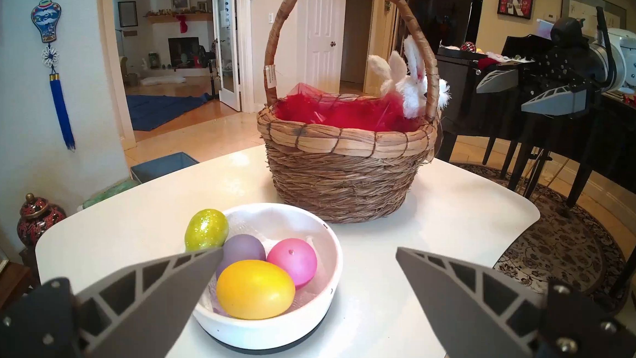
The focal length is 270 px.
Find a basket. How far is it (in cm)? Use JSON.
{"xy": [344, 175], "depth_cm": 29.3}
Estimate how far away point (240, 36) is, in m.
3.21
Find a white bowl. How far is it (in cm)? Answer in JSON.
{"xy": [271, 222], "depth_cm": 28.2}
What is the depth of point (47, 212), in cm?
84.0
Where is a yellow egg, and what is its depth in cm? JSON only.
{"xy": [254, 290], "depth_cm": 16.8}
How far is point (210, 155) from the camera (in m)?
2.38
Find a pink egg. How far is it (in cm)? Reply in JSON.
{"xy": [291, 254], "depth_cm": 20.2}
